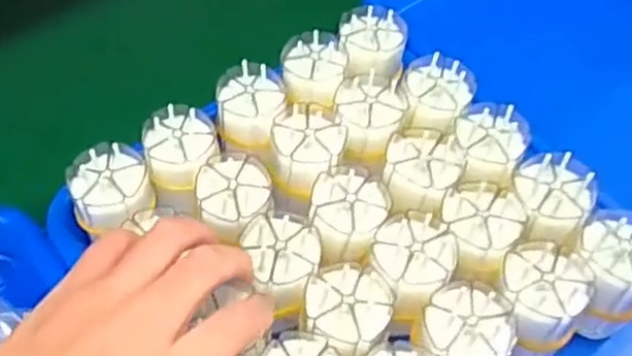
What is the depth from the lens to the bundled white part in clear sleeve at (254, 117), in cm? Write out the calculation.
Edges: (262, 63), (262, 161)
Real size across the line of sight ≈ 5.4 cm
Size in the image = 161 - 63 = 98 px
Focal length ≈ 720 px
Distance = focal length * real size / size in the image = 720 * 5.4 / 98 = 39.7 cm
